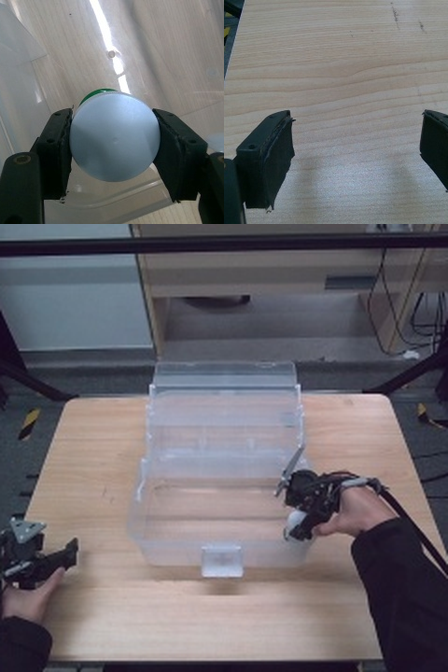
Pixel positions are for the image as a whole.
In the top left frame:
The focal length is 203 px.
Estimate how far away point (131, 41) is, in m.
0.17
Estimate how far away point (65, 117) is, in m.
0.10
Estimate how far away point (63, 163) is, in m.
0.08
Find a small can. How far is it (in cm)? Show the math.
Position in the image: (113, 142)
Edge pixels: (70, 136), (160, 136)
Span in pixels = 160 − 70 = 90 px
Physical span ≈ 4.0 cm
Depth = focal length × physical span / span in pixels = 203 × 4.0 / 90 = 9.0 cm
